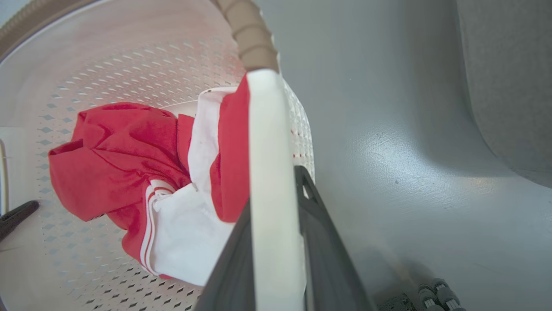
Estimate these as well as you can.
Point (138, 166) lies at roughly 0.174 m from the camera.
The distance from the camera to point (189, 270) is 0.168 m.
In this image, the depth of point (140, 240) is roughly 0.173 m.
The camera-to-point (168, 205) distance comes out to 0.162 m.
